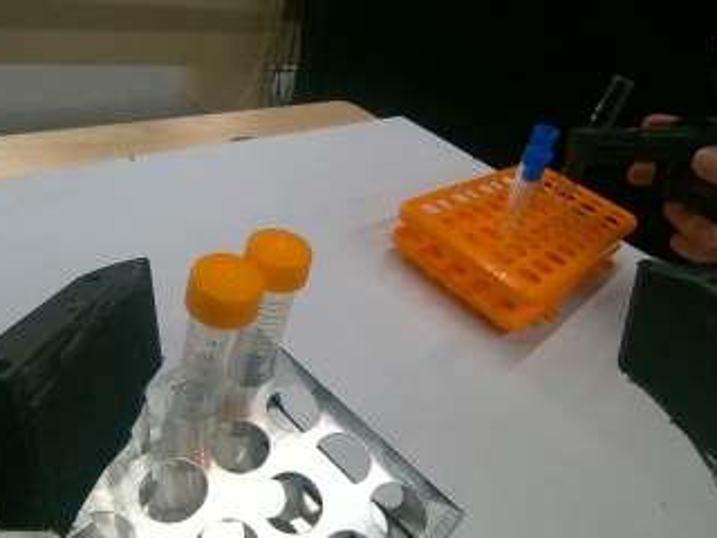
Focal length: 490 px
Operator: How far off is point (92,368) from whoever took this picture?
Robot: 6.9 cm
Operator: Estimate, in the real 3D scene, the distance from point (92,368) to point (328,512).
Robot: 9.8 cm
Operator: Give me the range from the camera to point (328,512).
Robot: 14.3 cm
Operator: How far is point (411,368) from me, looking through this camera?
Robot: 30.7 cm
